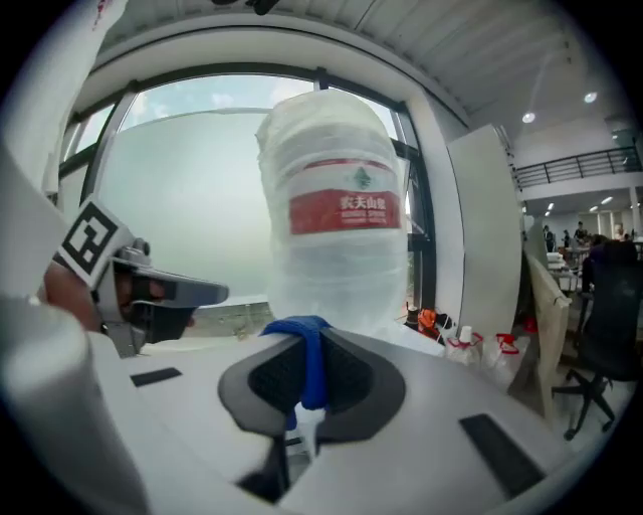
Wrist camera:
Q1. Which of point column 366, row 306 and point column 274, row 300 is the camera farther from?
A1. Point column 274, row 300

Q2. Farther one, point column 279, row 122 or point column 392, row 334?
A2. Point column 392, row 334

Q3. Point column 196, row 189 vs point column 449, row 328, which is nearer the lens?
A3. Point column 196, row 189

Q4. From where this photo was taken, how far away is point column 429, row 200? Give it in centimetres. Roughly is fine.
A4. ~112 cm

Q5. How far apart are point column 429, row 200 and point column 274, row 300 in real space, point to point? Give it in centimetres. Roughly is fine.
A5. ~146 cm

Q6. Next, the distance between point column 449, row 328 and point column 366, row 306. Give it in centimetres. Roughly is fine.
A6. ~125 cm

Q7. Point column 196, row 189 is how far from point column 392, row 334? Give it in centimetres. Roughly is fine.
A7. ~106 cm

